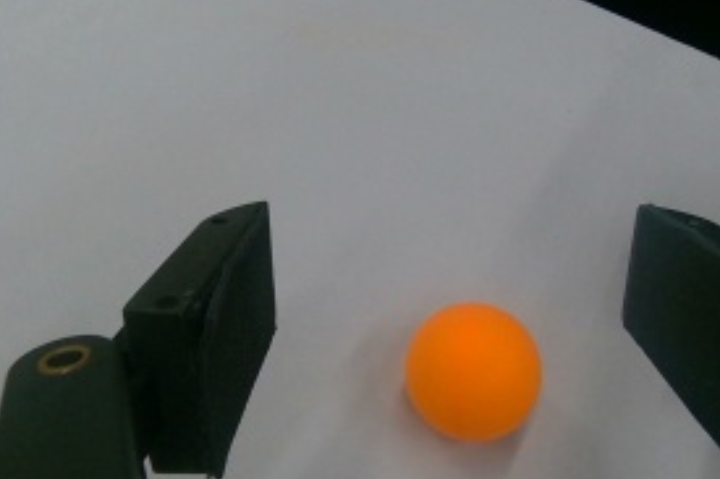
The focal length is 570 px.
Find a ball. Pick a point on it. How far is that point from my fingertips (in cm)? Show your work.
Where the fingertips would meet: pixel (443, 245), depth ≈ 11.2 cm
Ball: pixel (475, 370), depth ≈ 15.3 cm
Ahead = object depth − fingertip depth = 15.3 − 11.2 = 4.1 cm
Right of the fingertips ≈ 1.2 cm
Down from the fingertips ≈ 3.4 cm
Distance = √(ahead² + right² + down²) = √(4.1² + 1.2² + 3.4²) = 5.5 cm
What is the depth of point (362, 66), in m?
0.274
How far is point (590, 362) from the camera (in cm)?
20.1
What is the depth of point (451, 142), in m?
0.253
